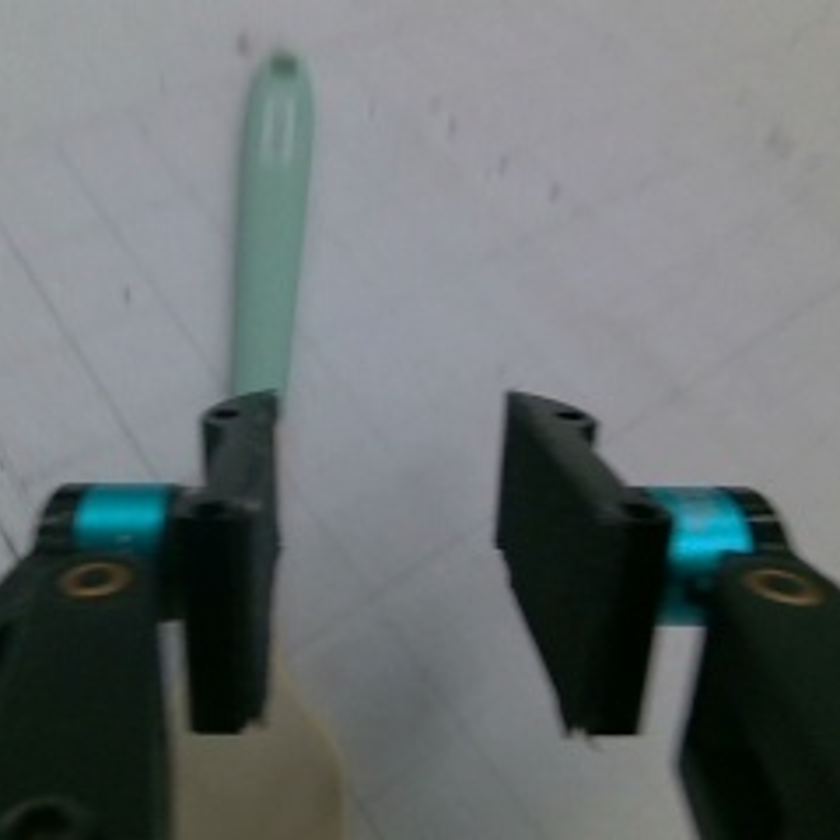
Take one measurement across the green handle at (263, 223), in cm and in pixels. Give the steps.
Real size: about 1.4 cm
Endpoints: (238, 221), (301, 227)
Size in pixels = sqrt((301 - 238)^2 + (227 - 221)^2) = 63 px
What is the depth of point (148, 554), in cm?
7.8
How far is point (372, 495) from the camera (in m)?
0.137
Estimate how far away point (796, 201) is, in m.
0.196
